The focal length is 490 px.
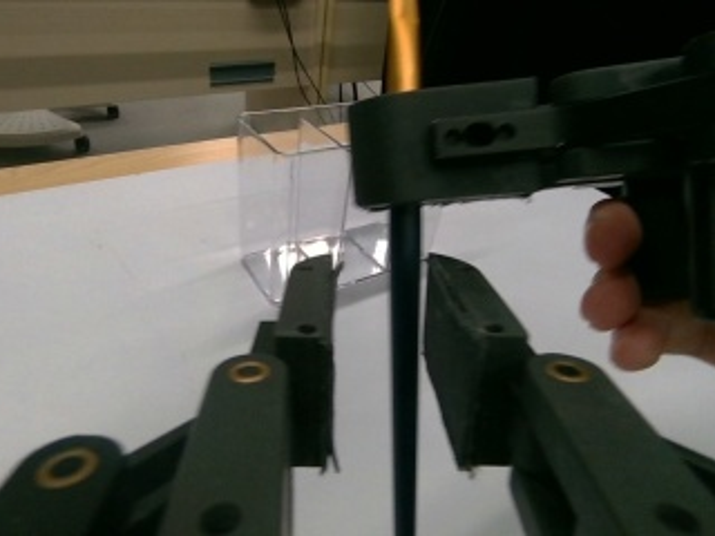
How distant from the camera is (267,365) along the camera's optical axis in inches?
2.84

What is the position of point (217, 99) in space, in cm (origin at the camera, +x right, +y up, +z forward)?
(-65.8, 79.3, 224.1)

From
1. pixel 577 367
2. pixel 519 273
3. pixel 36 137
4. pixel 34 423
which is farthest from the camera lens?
pixel 36 137

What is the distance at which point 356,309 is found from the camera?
1.003ft

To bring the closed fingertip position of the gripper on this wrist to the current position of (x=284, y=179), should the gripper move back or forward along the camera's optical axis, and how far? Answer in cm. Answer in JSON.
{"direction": "forward", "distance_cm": 13.5}

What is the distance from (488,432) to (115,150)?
1909mm

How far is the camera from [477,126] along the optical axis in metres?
0.081

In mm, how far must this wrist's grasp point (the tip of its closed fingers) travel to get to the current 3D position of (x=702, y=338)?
126

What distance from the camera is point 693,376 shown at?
0.971 feet

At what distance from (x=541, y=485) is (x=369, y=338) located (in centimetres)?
21.7

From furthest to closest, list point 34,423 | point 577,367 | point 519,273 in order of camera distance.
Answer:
point 519,273, point 34,423, point 577,367

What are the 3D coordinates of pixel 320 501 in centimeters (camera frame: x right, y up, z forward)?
(-1.6, -9.9, 20.5)

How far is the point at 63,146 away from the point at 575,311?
1871 mm

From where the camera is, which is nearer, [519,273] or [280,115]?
[280,115]

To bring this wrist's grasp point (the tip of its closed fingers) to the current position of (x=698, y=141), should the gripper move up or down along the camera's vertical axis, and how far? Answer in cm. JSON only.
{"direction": "up", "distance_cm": 2.9}

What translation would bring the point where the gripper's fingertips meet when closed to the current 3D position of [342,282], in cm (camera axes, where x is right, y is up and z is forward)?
(-1.3, -0.2, 20.6)

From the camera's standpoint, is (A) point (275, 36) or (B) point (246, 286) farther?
(A) point (275, 36)

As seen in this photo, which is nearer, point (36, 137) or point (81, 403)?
point (81, 403)

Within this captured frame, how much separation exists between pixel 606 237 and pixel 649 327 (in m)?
0.033

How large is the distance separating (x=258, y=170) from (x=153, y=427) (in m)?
0.142

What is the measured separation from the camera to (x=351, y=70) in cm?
162.9

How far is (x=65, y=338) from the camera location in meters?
0.256

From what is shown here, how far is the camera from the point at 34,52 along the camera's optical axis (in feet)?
3.743

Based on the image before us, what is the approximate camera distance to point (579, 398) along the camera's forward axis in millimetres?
65

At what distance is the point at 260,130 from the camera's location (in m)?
0.281

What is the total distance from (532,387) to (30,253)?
0.341 m

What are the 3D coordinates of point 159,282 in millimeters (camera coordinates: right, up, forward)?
(-126, -9, 303)
